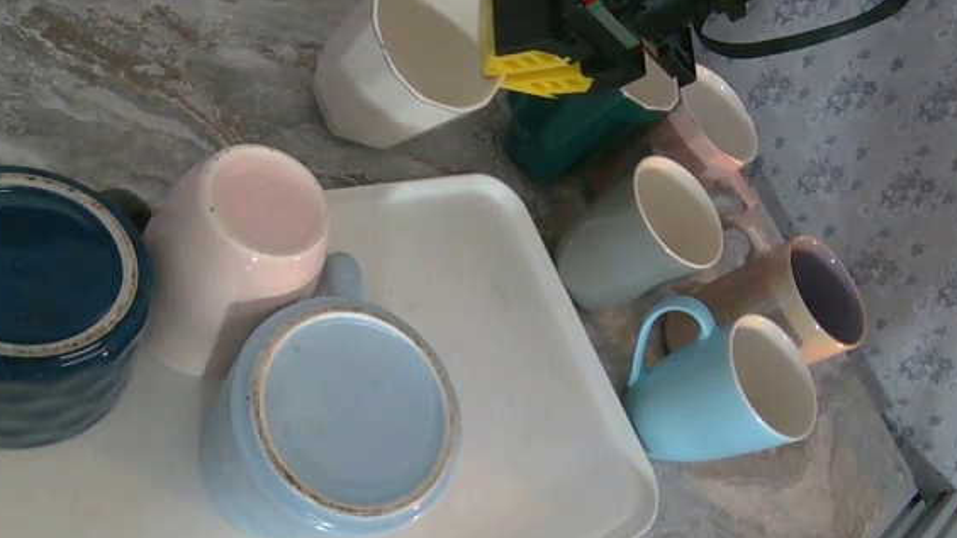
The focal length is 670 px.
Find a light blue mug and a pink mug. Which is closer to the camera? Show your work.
Light blue mug: pixel (735, 394), depth ~ 39.1 cm
Pink mug: pixel (238, 233), depth ~ 25.3 cm
Compare the depths: 25.3 < 39.1
Answer: pink mug
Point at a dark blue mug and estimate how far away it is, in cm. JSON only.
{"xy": [22, 267], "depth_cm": 22.6}
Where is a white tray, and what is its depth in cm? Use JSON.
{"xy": [50, 530], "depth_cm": 27.3}
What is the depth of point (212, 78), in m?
0.400
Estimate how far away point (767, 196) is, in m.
0.765
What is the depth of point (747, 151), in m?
0.488
